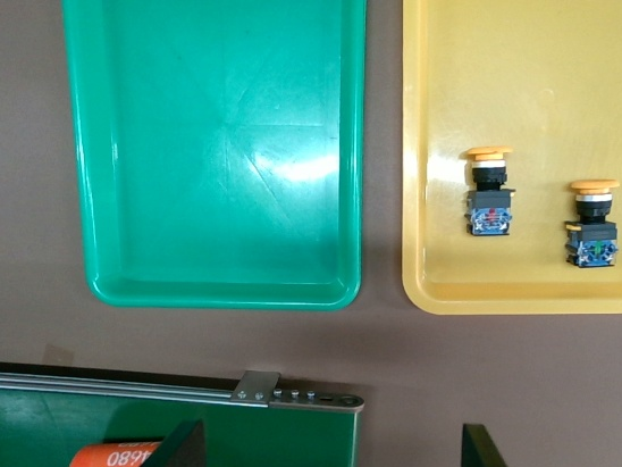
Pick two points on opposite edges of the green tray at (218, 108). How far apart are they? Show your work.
Physical size ≈ 24.8 cm
Edges: (77, 155), (360, 155)
Apparent size = 360 - 77 = 283 px
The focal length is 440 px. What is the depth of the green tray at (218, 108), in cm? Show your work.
Distance from the camera = focal length * physical size / apparent size = 440 * 24.8 / 283 = 38.6 cm
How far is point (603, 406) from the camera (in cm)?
44.9
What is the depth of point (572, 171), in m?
0.409
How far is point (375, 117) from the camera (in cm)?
40.0
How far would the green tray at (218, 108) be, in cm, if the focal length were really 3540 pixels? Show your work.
Distance from the camera = focal length * physical size / apparent size = 3540 * 24.8 / 283 = 310.2 cm
